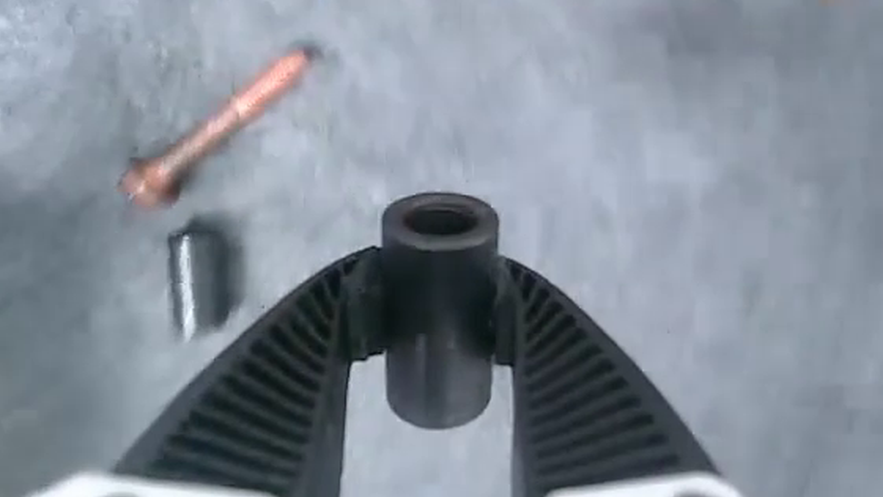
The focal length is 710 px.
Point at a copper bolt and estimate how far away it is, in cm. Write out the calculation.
Pixel: (148, 181)
Opposite edges: (129, 198), (300, 79)
Size in pixels = √((300 - 129)² + (198 - 79)²) = 208 px
Physical size ≈ 6.5 cm
Depth = focal length × physical size / size in pixels = 710 × 6.5 / 208 = 22.2 cm
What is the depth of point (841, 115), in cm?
24.0
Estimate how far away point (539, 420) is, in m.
0.092
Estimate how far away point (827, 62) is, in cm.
23.7
